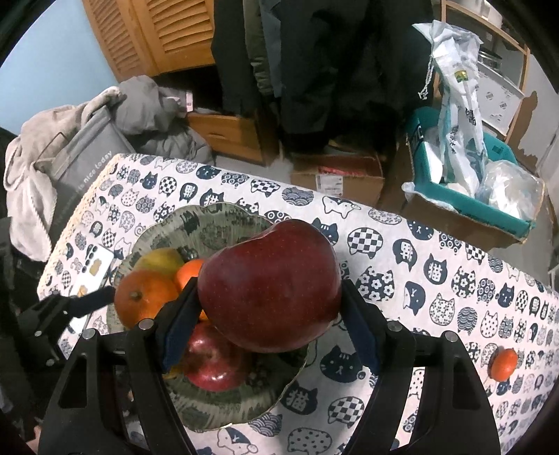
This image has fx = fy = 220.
camera range to the large dark-red apple at [271, 287] (cm):
8
camera-to-spot at [223, 239] distance (cm):
27
the spot at [417, 294] z-depth (cm):
19
range to the spot at [167, 147] (cm):
69
